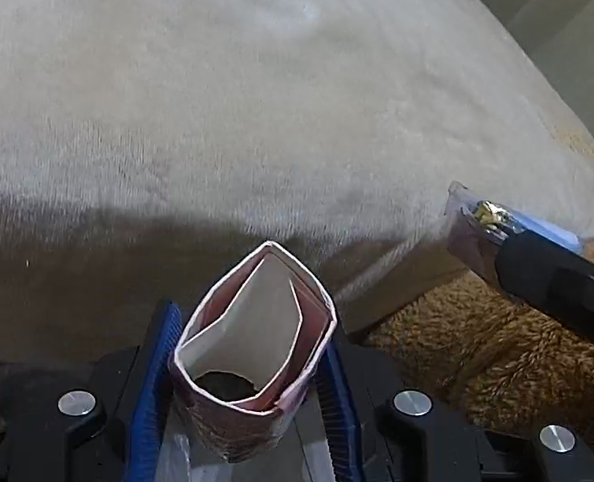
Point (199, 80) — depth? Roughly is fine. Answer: 23 centimeters
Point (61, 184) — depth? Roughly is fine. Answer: 17 centimeters
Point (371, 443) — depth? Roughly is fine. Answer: 8 centimeters
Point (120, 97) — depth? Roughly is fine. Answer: 20 centimeters
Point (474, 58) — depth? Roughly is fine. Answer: 53 centimeters
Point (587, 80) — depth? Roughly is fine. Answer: 121 centimeters
